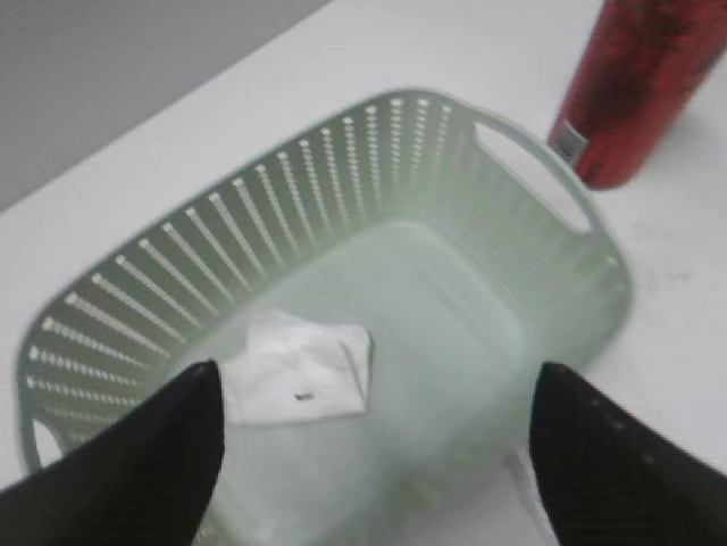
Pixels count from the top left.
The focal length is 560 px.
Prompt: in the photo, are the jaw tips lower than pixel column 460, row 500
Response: No.

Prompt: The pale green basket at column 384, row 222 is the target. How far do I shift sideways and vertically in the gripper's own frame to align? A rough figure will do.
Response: Shift 7 mm right and 21 mm down.

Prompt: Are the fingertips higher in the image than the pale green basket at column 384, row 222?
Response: No.

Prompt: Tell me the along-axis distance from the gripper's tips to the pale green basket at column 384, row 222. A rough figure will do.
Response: 207 mm along the approach axis.

